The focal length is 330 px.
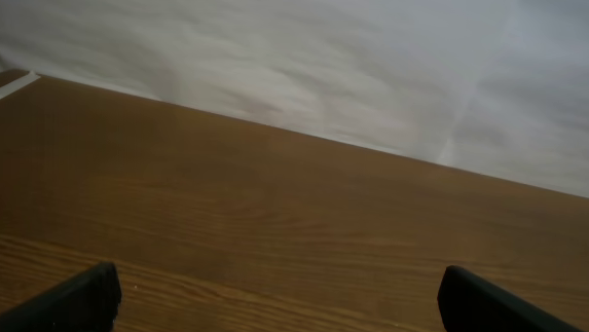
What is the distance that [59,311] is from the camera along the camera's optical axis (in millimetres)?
71

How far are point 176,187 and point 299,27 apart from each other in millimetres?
336

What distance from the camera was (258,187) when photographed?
453 mm

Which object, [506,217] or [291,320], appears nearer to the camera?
[291,320]

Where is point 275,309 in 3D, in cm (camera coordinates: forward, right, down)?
(29.7, -1.7, 12.8)

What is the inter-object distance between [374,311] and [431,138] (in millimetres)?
407

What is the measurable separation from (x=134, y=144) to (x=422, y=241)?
0.421m

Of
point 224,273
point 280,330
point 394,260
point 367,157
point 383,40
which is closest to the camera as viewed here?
point 280,330

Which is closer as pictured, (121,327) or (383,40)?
(121,327)

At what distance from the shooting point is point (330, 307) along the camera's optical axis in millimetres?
311

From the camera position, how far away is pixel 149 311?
0.874 ft

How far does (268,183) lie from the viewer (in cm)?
46.8

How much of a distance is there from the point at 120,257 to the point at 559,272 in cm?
51.7

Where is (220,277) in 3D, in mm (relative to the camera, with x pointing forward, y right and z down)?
(312, -70, 105)

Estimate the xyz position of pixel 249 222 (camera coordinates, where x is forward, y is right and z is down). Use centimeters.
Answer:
(38.7, -5.3, 6.6)

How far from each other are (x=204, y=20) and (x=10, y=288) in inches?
18.33

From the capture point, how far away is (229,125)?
1.969 ft

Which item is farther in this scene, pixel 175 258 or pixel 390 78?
pixel 390 78

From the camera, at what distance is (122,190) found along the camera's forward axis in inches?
15.17

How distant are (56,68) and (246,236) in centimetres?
54.2

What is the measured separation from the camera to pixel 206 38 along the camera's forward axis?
57.0 cm

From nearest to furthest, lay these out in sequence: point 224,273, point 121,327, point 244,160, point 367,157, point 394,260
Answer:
point 121,327 → point 224,273 → point 394,260 → point 244,160 → point 367,157

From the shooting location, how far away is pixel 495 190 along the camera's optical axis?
60.9cm
